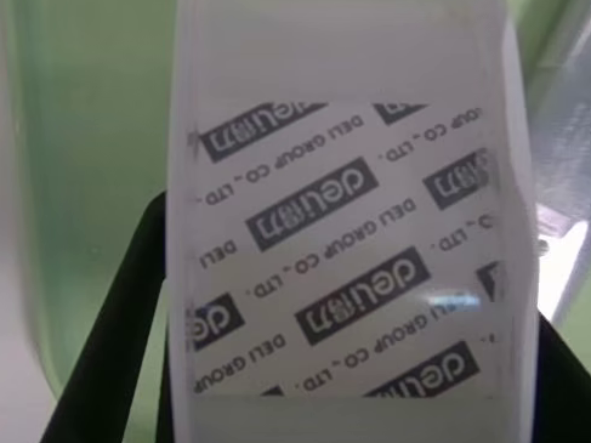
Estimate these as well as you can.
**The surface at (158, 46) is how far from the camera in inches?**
8.0

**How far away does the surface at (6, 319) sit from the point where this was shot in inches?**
8.3

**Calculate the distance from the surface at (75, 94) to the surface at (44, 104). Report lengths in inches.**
0.3

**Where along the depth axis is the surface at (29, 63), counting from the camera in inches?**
7.9

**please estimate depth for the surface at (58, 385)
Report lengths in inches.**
8.4

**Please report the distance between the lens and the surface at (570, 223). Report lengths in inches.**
8.2

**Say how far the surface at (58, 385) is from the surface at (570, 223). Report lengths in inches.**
5.7

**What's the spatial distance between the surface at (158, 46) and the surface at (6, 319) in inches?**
3.4

